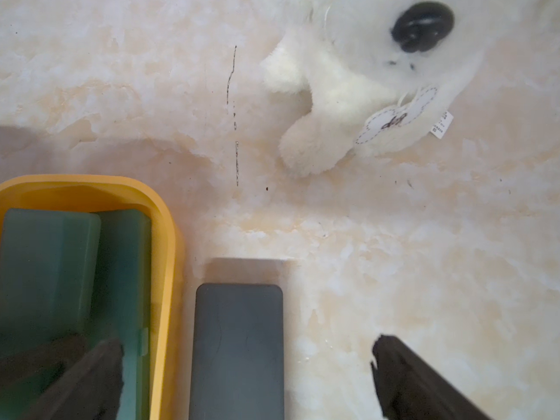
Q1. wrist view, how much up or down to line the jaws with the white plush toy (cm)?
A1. Up 9.6 cm.

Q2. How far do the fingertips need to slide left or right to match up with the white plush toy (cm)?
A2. Right 5.4 cm.

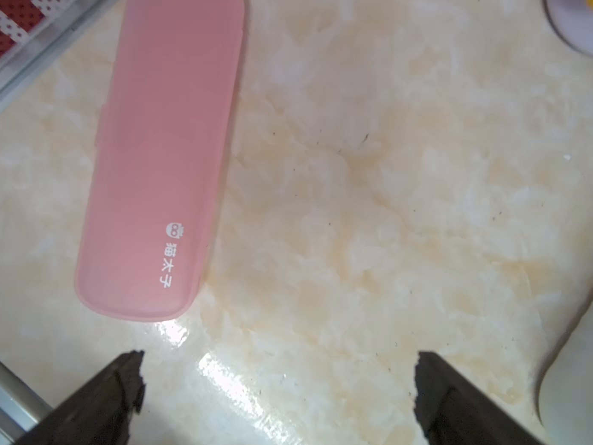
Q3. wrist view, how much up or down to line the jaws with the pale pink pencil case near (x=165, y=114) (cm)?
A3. Up 5.3 cm.

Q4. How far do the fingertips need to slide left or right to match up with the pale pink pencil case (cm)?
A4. Left 7.0 cm.

